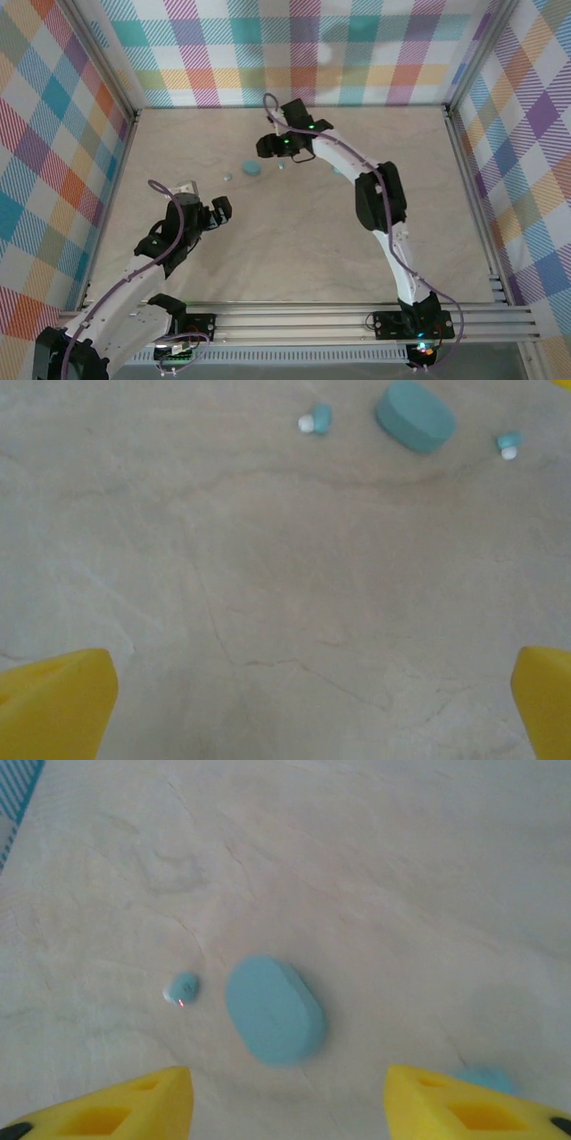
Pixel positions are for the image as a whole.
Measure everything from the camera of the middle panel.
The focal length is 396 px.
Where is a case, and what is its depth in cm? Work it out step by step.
Pixel: (416, 413)
Edge pixels: (383, 394), (447, 439)
Span in the image = sqrt((447 - 383)^2 + (439 - 394)^2) = 78 px
Real span ≈ 5.7 cm
Distance from the camera = focal length * real span / span in the image = 396 * 5.7 / 78 = 28.9 cm
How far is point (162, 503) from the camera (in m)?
0.224
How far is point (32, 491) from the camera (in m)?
0.203
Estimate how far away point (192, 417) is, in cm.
25.2
